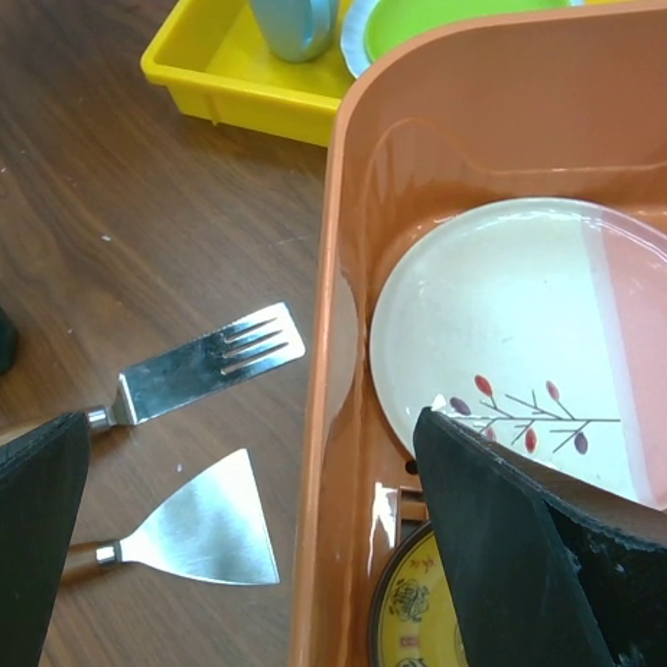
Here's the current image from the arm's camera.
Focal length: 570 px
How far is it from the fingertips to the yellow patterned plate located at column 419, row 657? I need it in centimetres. The yellow patterned plate located at column 419, row 657 sits 22.2 centimeters from the gripper's fingertips.
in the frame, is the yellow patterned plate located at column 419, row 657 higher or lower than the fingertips In the frame, the yellow patterned plate located at column 419, row 657 appears lower than the fingertips.
